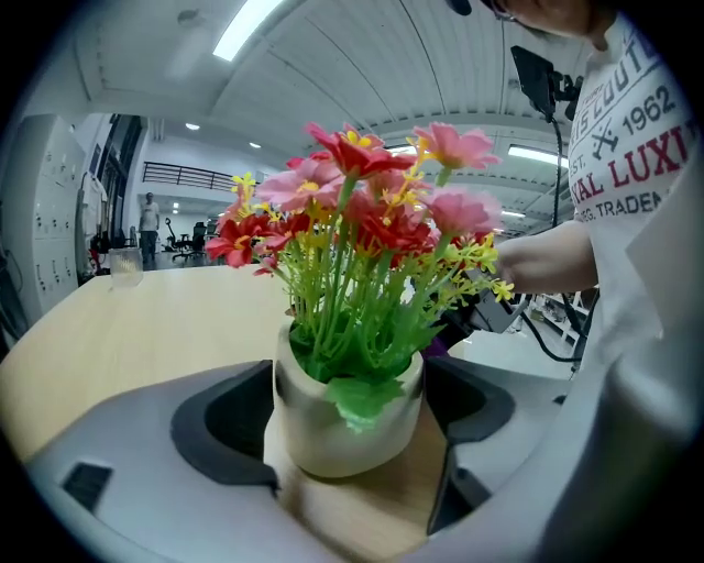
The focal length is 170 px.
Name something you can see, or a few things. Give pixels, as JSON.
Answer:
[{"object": "cream round pot", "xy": [330, 423]}]

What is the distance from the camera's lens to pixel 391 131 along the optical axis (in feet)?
6.421

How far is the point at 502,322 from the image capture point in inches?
6.08

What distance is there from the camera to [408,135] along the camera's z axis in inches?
79.25
